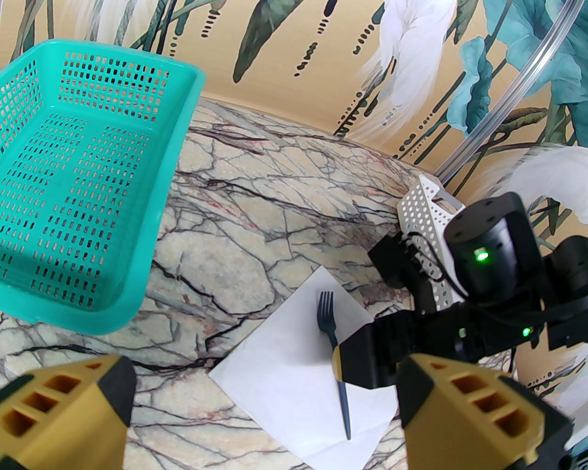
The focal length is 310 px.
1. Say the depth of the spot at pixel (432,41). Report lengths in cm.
47.5 centimetres.
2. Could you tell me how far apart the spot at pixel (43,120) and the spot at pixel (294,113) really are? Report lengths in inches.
18.6 inches.
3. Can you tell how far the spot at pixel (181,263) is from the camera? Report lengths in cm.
30.7 centimetres.
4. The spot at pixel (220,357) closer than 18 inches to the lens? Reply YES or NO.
YES.
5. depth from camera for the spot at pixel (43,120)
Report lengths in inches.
12.6 inches.
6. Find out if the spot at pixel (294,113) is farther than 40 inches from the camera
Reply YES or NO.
NO.
